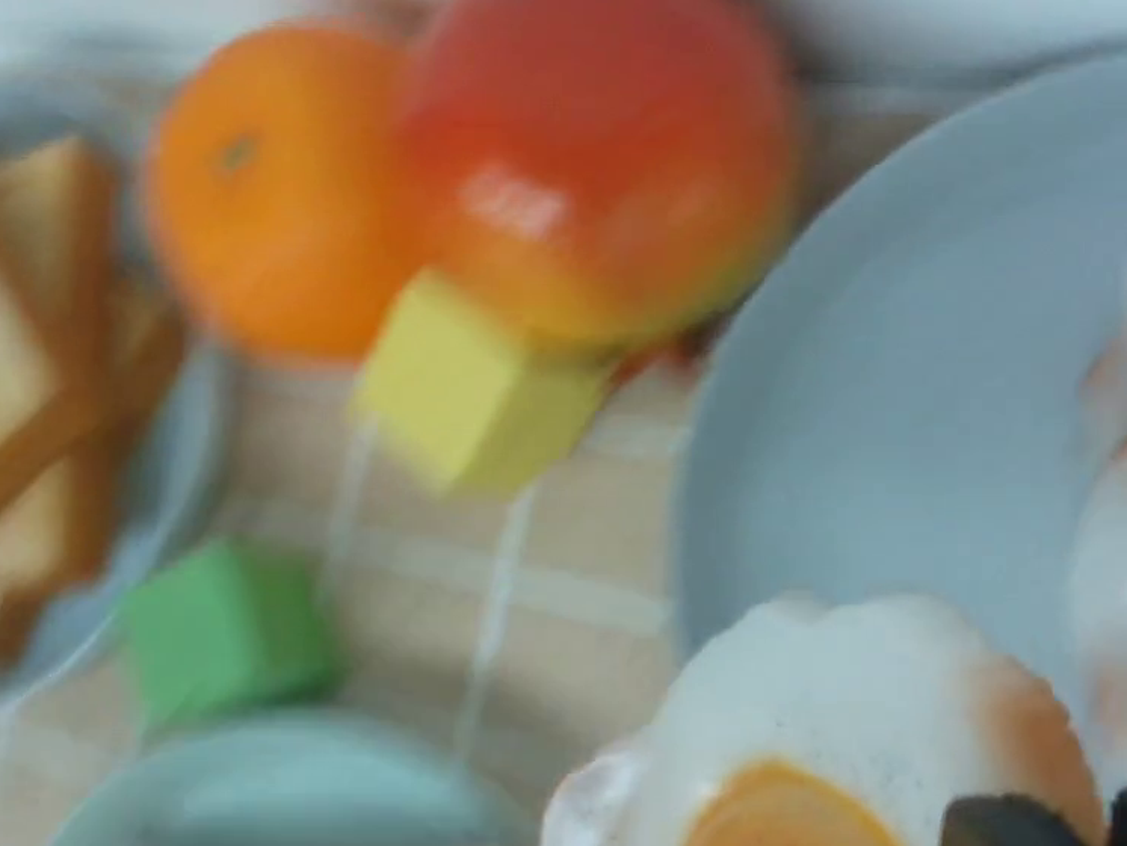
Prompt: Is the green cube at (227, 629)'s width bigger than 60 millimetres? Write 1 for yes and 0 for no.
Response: 0

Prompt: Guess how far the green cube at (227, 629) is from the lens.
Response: 31.2 centimetres

